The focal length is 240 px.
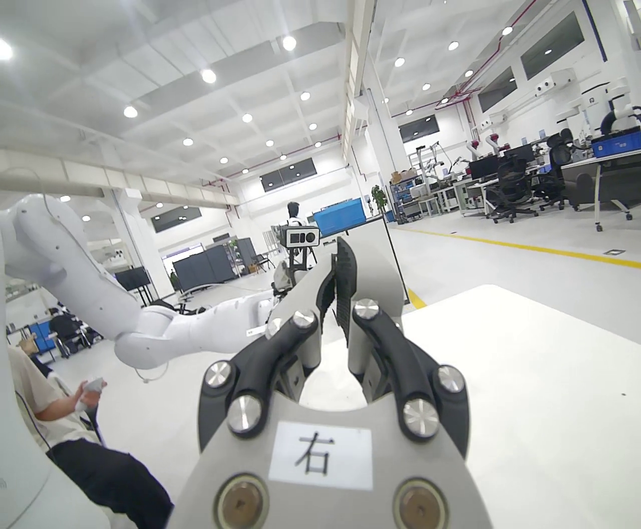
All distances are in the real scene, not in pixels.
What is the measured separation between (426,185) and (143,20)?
5946 millimetres

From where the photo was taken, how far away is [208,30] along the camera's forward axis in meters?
2.784

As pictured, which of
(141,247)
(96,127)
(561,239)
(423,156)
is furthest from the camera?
(423,156)

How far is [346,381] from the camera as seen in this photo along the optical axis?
0.503m

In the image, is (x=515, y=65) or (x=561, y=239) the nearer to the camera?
(x=561, y=239)

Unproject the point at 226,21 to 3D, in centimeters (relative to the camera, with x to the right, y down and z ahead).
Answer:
(-127.1, -287.8, 275.7)

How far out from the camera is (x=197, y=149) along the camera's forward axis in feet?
17.187

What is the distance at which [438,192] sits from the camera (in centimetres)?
591.9

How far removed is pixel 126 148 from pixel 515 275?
20.701ft

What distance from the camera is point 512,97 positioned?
564.5 centimetres

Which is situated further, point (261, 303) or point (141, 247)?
point (141, 247)

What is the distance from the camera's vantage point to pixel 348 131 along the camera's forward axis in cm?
614.5

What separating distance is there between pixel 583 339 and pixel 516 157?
4525 millimetres

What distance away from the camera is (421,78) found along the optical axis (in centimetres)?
532.4

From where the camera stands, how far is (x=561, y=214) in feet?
10.703

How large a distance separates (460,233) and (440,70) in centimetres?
387.2

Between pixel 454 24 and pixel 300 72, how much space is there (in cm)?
287.2

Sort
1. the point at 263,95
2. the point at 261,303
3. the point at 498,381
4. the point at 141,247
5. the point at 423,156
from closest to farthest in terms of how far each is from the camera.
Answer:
the point at 498,381
the point at 261,303
the point at 263,95
the point at 141,247
the point at 423,156

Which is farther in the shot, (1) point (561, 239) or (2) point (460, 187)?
(2) point (460, 187)

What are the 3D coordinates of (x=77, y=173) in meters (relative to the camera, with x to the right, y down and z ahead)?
(-4.513, -1.447, 3.917)

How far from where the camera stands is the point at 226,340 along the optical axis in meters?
0.462

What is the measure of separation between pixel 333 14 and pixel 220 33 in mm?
1571

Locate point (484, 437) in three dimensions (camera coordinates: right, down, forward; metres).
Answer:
(0.195, 0.231, 0.288)
